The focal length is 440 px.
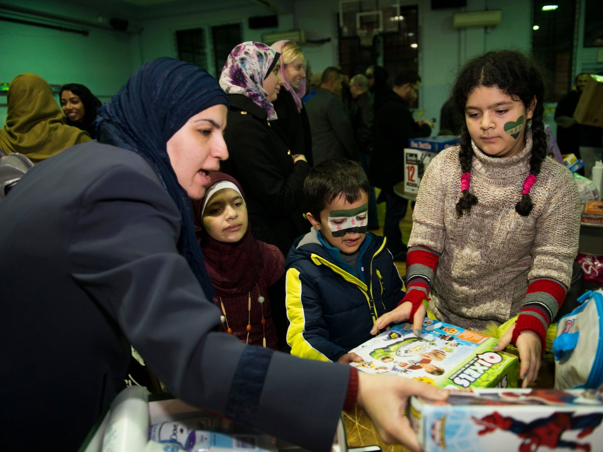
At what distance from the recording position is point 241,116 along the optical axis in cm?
195

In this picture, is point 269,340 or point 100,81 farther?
point 100,81

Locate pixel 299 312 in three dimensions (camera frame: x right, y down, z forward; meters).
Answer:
(0.00, 0.27, 1.40)

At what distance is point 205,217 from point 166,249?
3.03 ft

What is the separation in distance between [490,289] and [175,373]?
1058 millimetres

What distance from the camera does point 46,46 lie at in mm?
7860

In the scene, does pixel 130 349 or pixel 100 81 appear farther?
pixel 100 81

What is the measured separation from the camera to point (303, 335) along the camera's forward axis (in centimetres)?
135

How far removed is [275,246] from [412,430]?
1.25 meters

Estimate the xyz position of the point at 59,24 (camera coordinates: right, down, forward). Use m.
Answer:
(-4.33, -3.62, 8.08)

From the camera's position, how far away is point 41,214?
73 cm

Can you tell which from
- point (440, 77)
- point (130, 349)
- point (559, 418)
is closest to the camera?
point (559, 418)

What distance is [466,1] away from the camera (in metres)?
7.53

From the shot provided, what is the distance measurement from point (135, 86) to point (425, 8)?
325 inches

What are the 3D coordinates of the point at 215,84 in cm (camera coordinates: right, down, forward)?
(-18, -30, 96)

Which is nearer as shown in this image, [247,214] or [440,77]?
[247,214]

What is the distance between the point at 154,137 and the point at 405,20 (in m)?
8.32

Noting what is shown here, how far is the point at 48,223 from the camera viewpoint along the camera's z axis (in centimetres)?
72

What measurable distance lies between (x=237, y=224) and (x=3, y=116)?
24.0 ft

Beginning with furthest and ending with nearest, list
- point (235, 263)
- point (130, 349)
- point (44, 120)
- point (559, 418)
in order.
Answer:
1. point (44, 120)
2. point (235, 263)
3. point (130, 349)
4. point (559, 418)

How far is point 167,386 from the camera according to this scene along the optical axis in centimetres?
71

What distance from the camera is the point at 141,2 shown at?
9.38 m

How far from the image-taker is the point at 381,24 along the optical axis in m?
7.83
